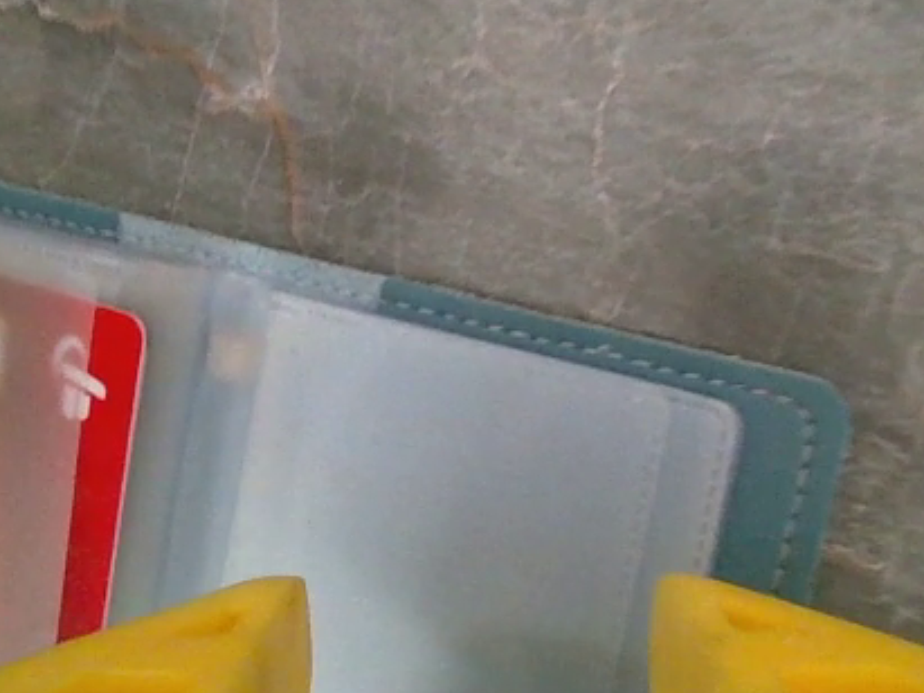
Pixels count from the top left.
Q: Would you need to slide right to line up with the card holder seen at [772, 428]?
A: Yes
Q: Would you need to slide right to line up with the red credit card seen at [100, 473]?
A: No
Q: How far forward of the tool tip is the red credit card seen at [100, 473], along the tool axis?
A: About 4 centimeters
